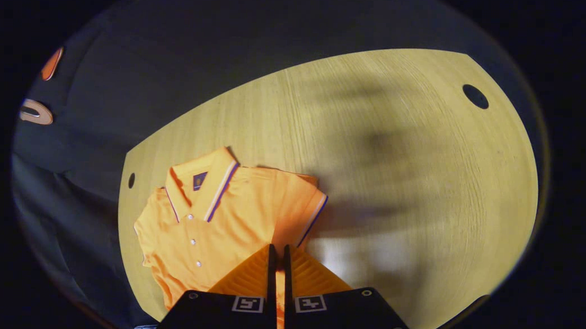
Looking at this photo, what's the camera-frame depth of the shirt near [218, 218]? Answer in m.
0.223 m

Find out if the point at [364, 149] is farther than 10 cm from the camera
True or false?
True

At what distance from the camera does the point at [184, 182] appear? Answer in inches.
11.0 in

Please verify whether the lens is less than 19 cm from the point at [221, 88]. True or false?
False

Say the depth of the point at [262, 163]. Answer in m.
0.238 m

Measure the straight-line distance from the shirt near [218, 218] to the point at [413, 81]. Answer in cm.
35.5 cm

